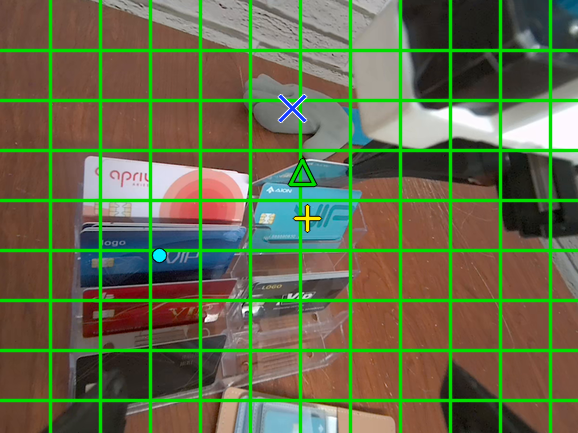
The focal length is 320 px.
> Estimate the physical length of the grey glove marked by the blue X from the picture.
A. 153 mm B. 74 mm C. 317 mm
A.
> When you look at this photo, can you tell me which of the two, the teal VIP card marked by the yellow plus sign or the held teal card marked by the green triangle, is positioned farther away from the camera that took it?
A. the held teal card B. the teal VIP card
B.
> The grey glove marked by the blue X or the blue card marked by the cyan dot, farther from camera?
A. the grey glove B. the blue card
A.
